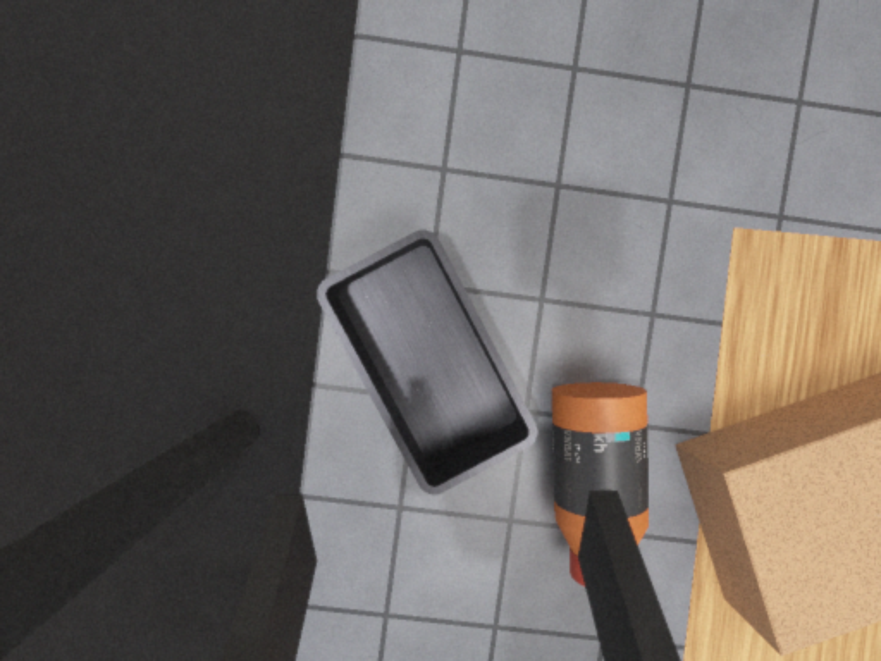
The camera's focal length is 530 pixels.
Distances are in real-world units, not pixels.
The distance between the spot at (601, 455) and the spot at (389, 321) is 11.7 cm.
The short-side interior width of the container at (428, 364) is 5.1 cm.
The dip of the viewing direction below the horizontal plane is 86 degrees.
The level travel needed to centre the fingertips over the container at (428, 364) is 2.6 cm.
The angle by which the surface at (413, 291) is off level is 0 degrees.
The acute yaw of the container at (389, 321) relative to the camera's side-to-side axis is 62 degrees.
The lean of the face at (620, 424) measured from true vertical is 83 degrees.
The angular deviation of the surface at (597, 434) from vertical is 71 degrees.
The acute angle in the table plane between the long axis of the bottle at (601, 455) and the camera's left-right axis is 88 degrees.
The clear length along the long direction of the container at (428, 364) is 10.0 cm.
